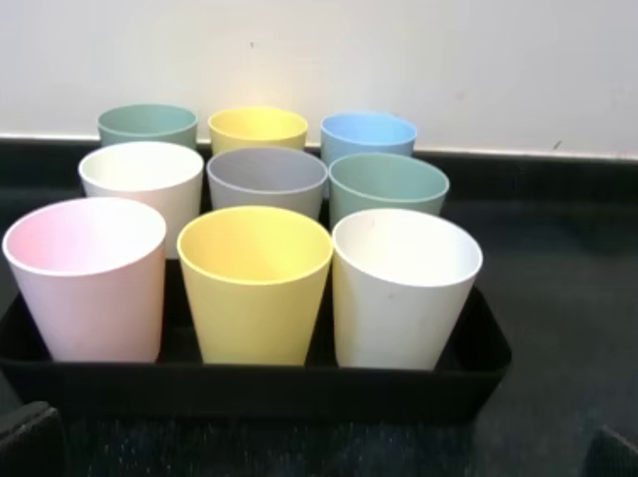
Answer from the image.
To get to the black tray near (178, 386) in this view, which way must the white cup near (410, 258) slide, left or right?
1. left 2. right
1
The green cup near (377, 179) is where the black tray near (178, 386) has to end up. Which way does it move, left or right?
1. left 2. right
2
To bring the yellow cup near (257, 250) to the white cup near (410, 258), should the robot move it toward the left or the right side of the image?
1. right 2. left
1
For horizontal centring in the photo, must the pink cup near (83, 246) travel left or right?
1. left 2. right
2
